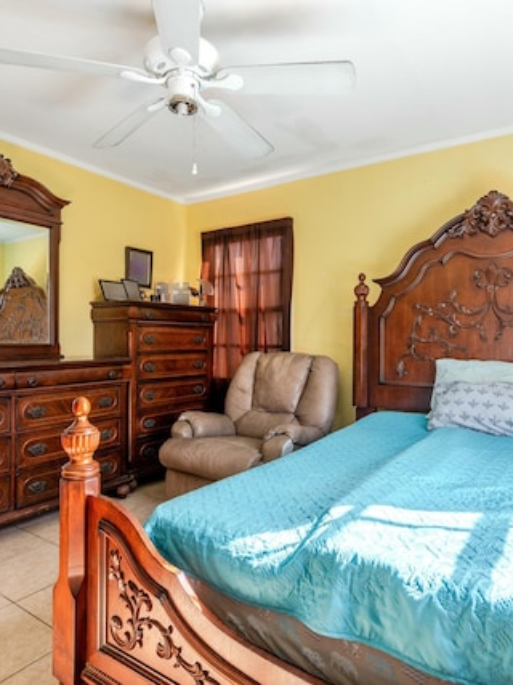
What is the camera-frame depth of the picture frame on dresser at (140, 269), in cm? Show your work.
Edge pixels: (139, 248), (139, 286)
Physical span parallel to the image plane ≈ 33.7 cm
Apparent span = 286 - 248 = 38 px
Focal length ≈ 450 px
Depth = focal length × physical span / apparent span = 450 × 33.7 / 38 = 399.1 cm
